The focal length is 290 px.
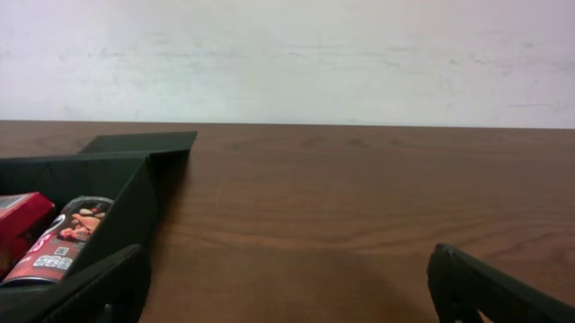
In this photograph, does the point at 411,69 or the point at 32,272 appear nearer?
the point at 32,272

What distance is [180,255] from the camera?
1.035ft

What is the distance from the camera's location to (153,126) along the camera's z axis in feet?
2.038

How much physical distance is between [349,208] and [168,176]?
0.906ft

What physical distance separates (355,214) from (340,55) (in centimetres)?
32.6

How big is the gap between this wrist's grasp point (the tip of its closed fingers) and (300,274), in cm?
21.3

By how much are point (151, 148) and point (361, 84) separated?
41.8 centimetres

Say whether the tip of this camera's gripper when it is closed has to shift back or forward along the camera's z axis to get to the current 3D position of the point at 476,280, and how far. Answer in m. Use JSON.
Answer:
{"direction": "back", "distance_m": 0.024}

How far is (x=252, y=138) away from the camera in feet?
1.833

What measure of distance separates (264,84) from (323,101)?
0.410ft

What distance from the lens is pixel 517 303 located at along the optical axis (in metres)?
0.060

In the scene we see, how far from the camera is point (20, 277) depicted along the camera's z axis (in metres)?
0.226

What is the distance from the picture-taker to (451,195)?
1.304 feet

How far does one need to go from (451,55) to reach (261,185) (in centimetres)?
43.1

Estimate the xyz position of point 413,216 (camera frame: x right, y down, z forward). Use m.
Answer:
(0.160, 0.070, 0.361)

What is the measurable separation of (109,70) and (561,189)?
0.811m

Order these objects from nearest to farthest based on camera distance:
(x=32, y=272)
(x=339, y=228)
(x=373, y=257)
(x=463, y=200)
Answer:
(x=32, y=272), (x=373, y=257), (x=339, y=228), (x=463, y=200)

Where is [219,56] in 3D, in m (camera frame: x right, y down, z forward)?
(-0.127, -0.204, 0.568)

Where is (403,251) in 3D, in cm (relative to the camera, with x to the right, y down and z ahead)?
(12.8, 9.9, 31.3)

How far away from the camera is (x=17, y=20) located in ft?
1.882

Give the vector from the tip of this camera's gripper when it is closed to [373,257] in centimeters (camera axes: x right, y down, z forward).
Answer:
(9.4, 6.8, 21.3)

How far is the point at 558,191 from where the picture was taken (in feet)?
1.309

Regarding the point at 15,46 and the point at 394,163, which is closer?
the point at 394,163

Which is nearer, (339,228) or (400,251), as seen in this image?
(400,251)

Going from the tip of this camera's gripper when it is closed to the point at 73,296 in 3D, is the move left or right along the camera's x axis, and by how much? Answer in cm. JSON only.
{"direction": "left", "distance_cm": 4.7}

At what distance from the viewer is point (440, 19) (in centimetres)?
51.4

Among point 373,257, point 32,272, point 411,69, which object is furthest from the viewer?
point 411,69
